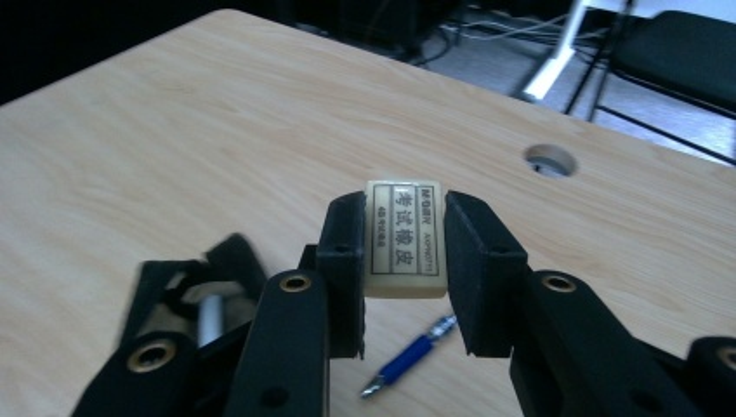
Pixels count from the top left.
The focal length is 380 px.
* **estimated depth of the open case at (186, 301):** 250 mm
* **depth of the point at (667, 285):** 276 mm
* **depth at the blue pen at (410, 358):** 233 mm
